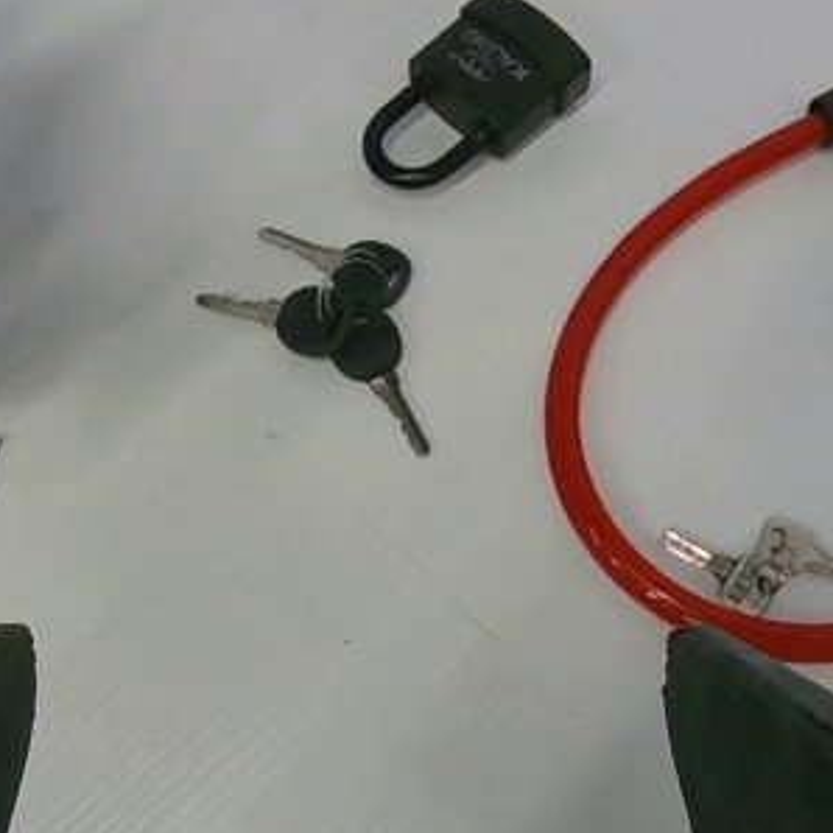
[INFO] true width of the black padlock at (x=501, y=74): 5 cm.
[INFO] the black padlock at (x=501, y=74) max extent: 9 cm.
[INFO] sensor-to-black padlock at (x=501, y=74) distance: 41 cm.
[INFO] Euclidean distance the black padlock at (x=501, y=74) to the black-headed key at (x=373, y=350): 12 cm.
